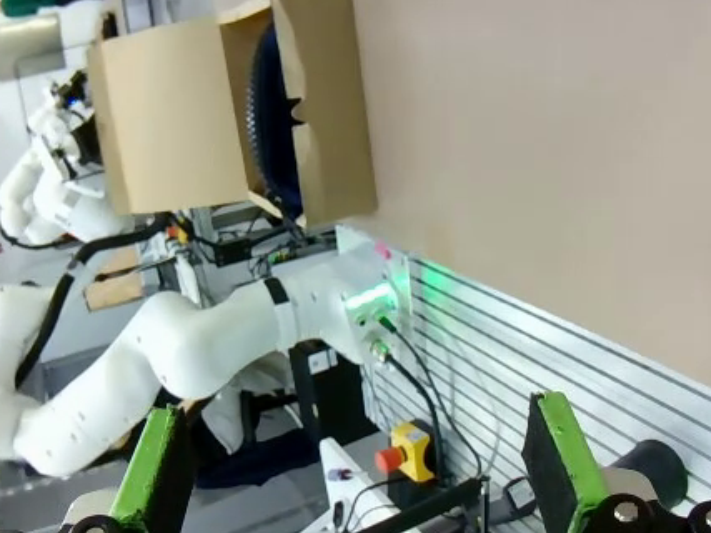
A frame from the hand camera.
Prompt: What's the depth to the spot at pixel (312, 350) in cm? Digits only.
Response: 243.2

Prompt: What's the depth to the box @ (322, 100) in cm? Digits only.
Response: 58.2

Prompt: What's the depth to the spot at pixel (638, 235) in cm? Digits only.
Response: 34.6

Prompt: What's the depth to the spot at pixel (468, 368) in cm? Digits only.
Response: 83.9

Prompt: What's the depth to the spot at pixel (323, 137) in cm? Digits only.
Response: 59.3

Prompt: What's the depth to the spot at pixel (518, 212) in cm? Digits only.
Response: 44.4

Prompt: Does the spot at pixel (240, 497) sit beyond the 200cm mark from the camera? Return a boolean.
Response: true

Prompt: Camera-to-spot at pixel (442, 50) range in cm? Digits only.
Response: 46.9

